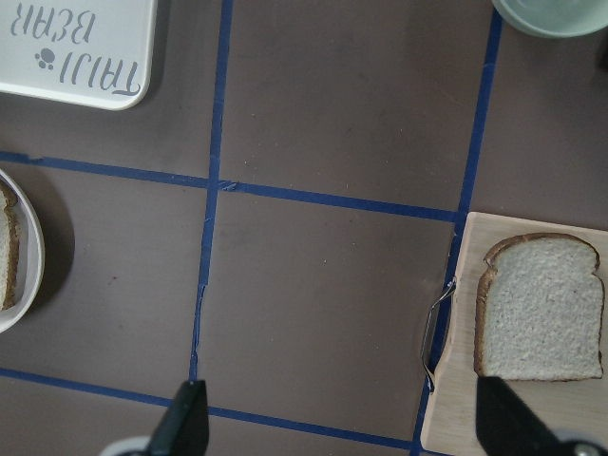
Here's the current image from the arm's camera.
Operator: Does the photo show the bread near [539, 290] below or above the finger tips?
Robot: Above
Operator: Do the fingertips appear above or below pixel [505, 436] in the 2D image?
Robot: Above
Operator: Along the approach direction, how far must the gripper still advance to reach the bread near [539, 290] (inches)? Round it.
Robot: About 9 inches
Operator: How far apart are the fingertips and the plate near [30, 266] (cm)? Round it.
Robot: About 42 centimetres
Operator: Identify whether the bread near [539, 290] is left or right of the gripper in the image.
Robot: Right
